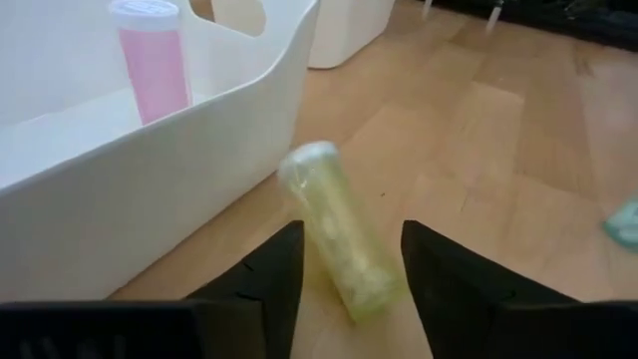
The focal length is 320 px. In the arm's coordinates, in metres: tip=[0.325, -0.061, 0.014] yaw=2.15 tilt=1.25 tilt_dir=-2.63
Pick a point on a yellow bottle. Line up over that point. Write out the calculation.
Yellow bottle: pixel (340, 242)
Spot straight below the gripper: (347, 251)
Offset right in the image ≈ -0.002 m
Offset up in the image ≈ 0.002 m
Image right, in the arm's axes = (cos(yaw), sin(yaw)) = (cos(2.15), sin(2.15)) = (-0.547, 0.837)
Image up, in the arm's axes = (-sin(yaw), cos(yaw)) = (-0.837, -0.547)
Move = offset right × image right + offset up × image up = -0.002 × (-0.547, 0.837) + 0.002 × (-0.837, -0.547) = (-0.001, -0.003) m
Goal = tip + move = (0.325, -0.061) + (-0.001, -0.003) = (0.324, -0.064) m
Length of the move = √((-0.001)² + (-0.003)²) = 0.003 m
Lined up already (within 0.02 m)? 0.003 < 0.02, so yes
